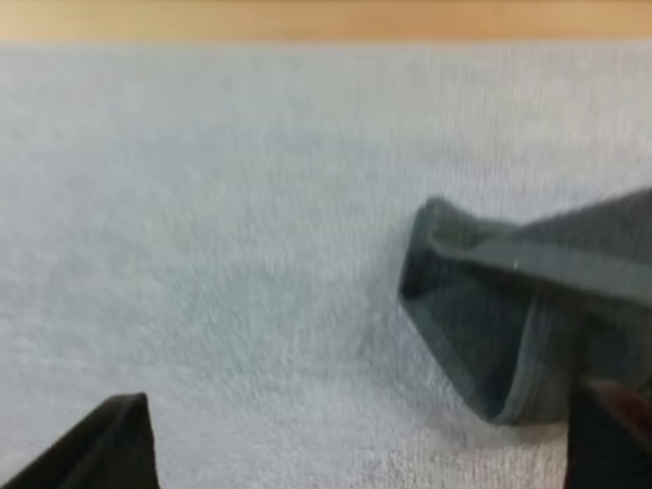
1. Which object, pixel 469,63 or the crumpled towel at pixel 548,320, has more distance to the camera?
pixel 469,63
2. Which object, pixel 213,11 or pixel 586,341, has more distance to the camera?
pixel 213,11
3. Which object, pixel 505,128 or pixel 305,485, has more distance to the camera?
pixel 505,128
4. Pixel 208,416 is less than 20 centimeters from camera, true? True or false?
False
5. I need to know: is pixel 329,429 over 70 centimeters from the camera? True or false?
False
